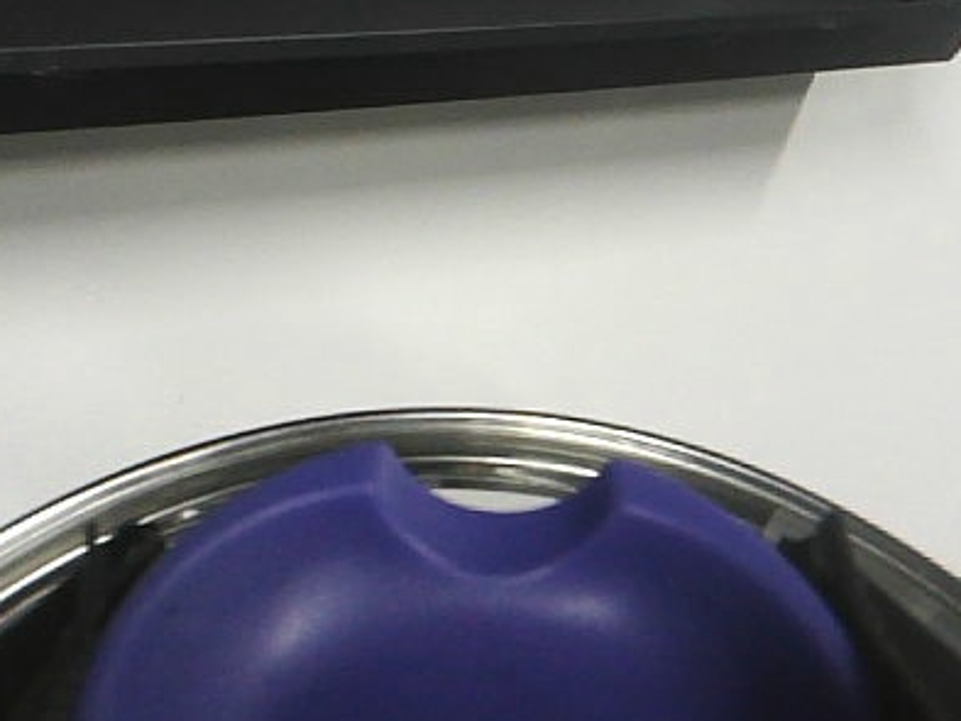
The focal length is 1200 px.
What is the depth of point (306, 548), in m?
0.090
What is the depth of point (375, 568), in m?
0.091
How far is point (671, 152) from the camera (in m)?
0.460
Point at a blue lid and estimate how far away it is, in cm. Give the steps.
Pixel: (375, 695)
Endpoints: (91, 677), (864, 677)
Span in the image = 864 − 91 = 773 px
Actual span ≈ 5.2 cm
Depth = focal length × actual span / span in the image = 1200 × 5.2 / 773 = 8.1 cm
